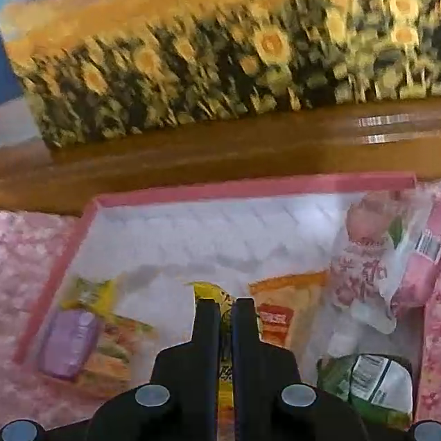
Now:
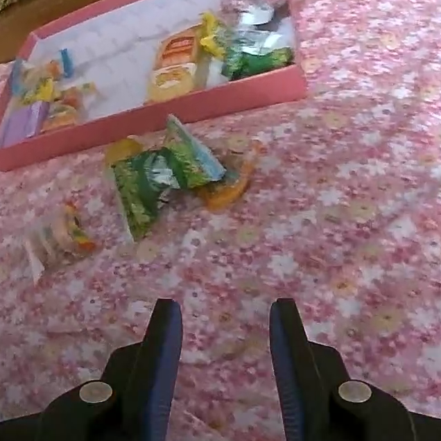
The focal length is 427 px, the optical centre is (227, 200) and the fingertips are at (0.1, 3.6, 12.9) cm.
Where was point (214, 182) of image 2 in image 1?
out of view
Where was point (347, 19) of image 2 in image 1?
out of view
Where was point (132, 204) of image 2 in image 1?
out of view
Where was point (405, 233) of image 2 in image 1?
out of view
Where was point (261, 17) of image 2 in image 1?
[382, 322]
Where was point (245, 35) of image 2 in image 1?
[359, 361]
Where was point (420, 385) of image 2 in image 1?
out of view
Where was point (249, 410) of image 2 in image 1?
out of view
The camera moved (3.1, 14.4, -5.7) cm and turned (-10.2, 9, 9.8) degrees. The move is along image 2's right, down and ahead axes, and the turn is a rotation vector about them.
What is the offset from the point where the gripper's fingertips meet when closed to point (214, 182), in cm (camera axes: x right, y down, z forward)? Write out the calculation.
Match in image 1: out of view, so can't triangulate
Depth by eye ≈ 23.8 cm
Right of the camera = (x - centre x) * depth / focal length = (214 - 227) * 23.8 / 427 = -0.7 cm
Down from the camera = (y - centre y) * depth / focal length = (182 - 200) * 23.8 / 427 = -1.0 cm
Offset = (right, down, depth) - fingertips = (-0.7, -1.0, 23.8) - (0.1, 3.6, 12.9) = (-0.8, -4.6, 10.9) cm
Between the fingers? no
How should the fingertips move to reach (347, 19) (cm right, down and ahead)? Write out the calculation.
Match in image 1: out of view, so can't triangulate
Depth by eye ≈ 30.6 cm
Right of the camera ≈ 9.4 cm
Down from the camera ≈ -14.4 cm
Offset = (right, down, depth) - fingertips = (9.4, -14.4, 30.6) - (0.1, 3.6, 12.9) = (9.3, -18.0, 17.7) cm
Between the fingers? no
